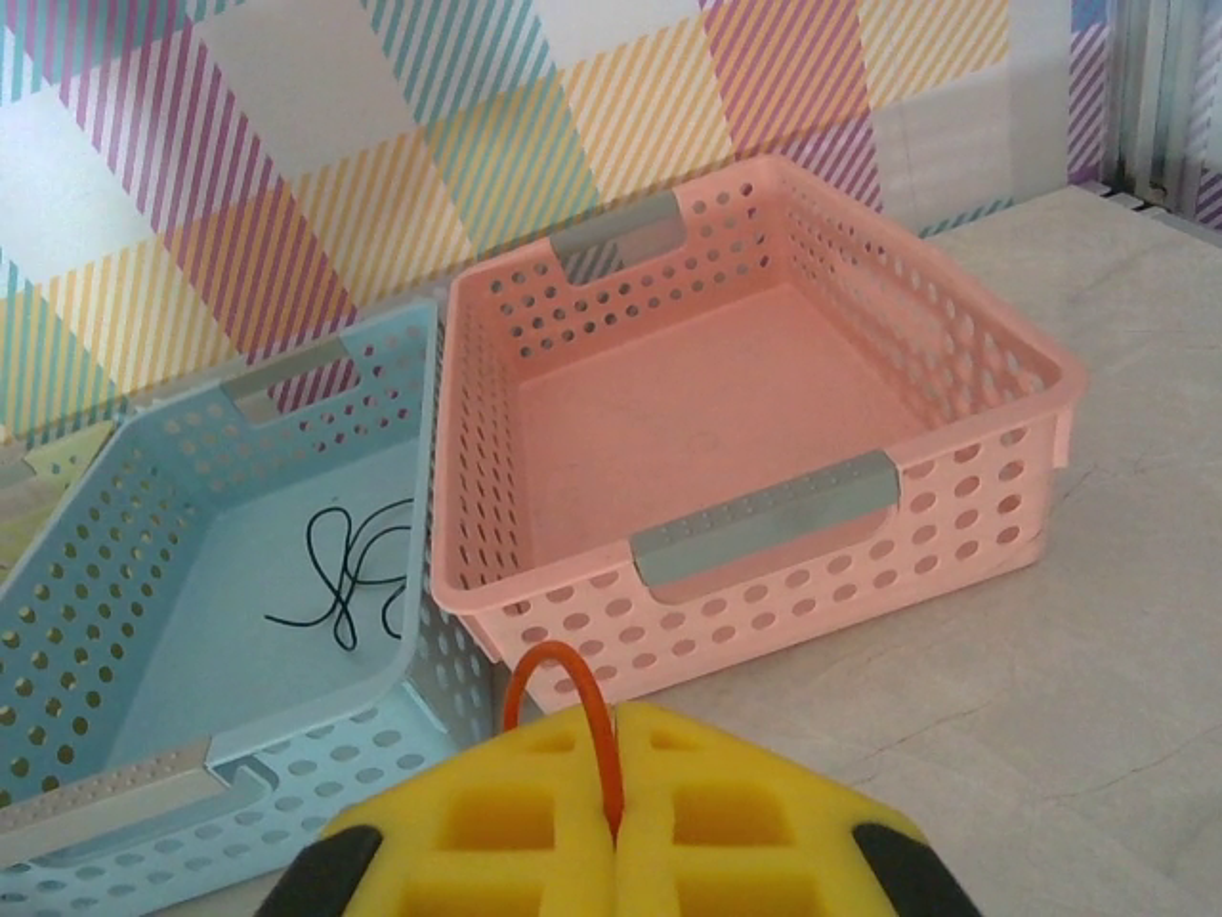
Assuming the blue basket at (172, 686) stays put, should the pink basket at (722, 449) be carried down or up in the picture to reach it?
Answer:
down
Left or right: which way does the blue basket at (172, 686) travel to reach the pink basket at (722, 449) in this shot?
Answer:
right
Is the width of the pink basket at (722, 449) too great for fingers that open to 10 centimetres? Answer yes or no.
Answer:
yes
